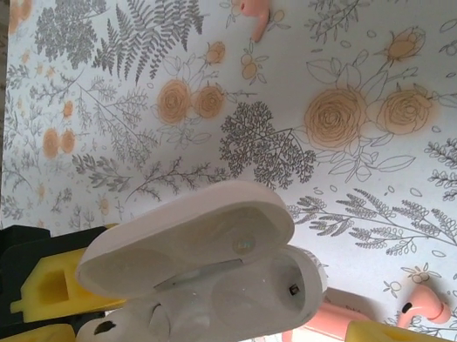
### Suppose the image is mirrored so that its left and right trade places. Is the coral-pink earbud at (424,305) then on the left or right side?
left

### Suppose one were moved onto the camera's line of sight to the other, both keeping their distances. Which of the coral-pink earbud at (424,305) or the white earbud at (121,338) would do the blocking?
the white earbud

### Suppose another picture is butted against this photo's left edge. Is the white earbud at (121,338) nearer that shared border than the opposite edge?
yes

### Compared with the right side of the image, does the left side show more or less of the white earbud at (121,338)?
more

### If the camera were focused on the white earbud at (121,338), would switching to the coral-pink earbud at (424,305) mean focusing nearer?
no

